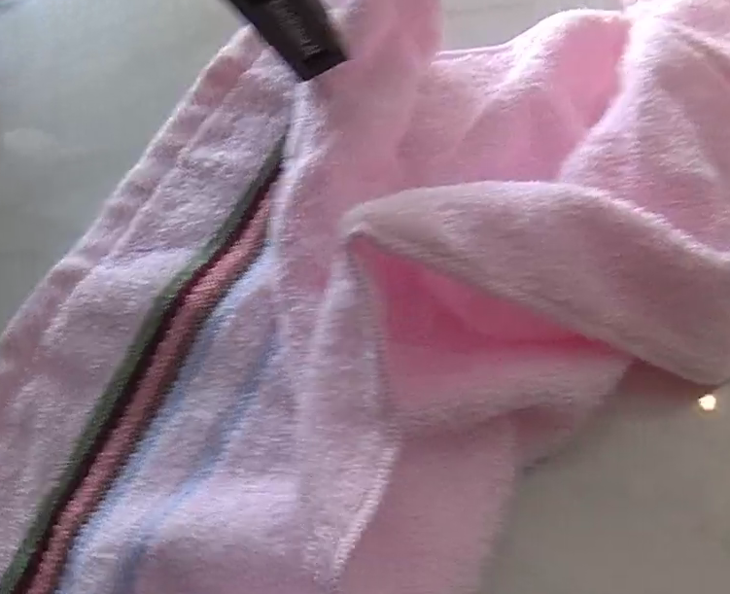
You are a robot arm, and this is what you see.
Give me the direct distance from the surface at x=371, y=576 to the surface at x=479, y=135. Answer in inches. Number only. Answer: 6.1
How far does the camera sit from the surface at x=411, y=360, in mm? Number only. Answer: 199
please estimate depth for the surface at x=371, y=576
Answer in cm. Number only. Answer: 18.0
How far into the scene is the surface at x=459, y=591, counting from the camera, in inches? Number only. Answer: 7.4
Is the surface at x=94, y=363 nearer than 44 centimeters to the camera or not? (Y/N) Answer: Y
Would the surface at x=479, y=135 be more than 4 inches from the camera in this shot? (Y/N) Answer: Y
